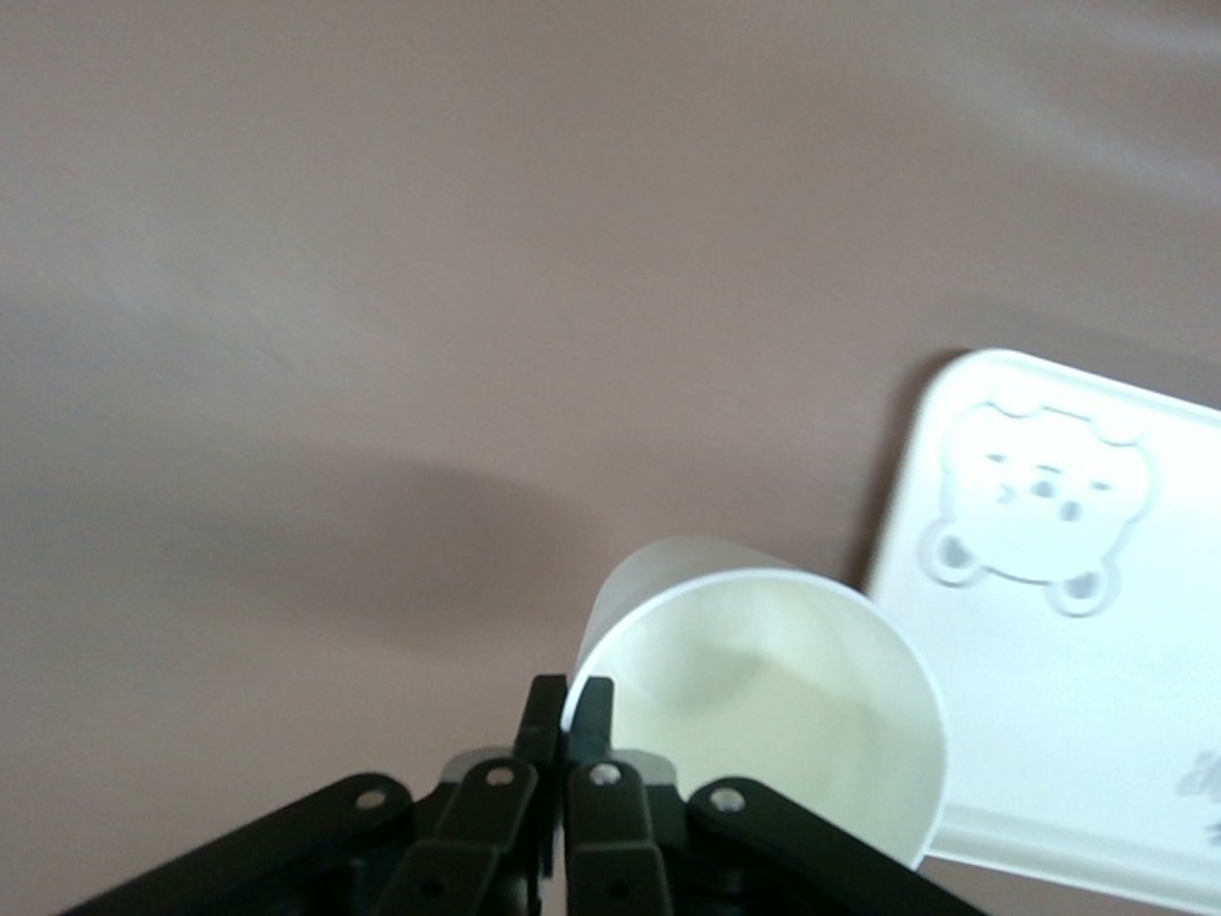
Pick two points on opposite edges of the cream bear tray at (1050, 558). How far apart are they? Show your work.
True span: about 23.3 cm
Opposite edges: (1043, 361), (1043, 876)
Span in pixels = 876 - 361 = 515 px
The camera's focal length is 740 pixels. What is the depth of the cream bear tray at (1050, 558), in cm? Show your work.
Depth = focal length * true span / span in pixels = 740 * 23.3 / 515 = 33.5 cm
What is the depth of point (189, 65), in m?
0.284
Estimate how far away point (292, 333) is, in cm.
29.6
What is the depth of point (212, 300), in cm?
29.2
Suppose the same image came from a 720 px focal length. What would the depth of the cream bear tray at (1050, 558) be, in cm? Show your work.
Depth = focal length * true span / span in pixels = 720 * 23.3 / 515 = 32.6 cm
